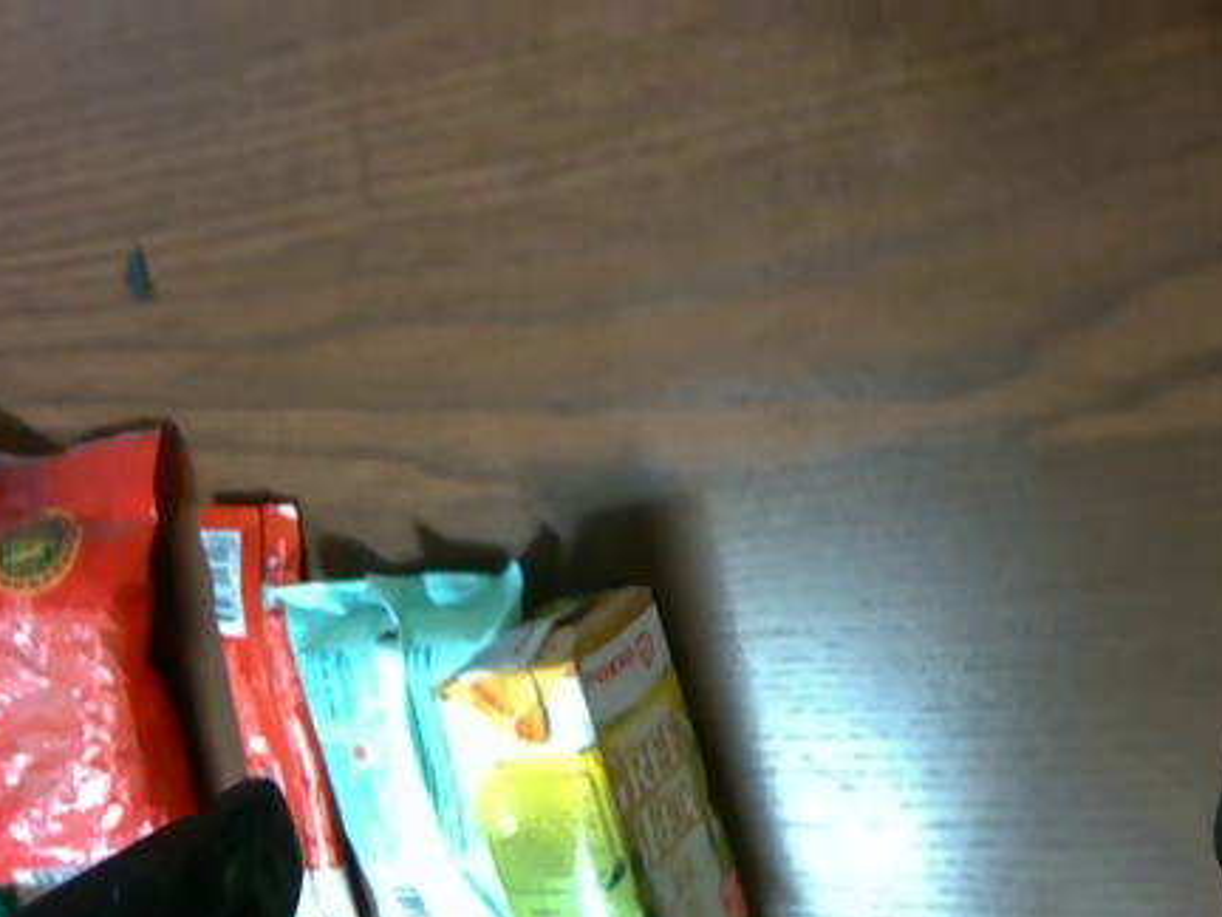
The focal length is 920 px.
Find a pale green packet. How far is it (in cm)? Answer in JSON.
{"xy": [405, 810], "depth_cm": 25.8}
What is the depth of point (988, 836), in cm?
24.6
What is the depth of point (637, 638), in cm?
23.5
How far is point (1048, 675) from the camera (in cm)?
23.2
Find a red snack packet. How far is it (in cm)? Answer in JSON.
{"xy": [15, 711], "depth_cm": 27.9}
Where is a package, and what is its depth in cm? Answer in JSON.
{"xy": [567, 723], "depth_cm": 20.9}
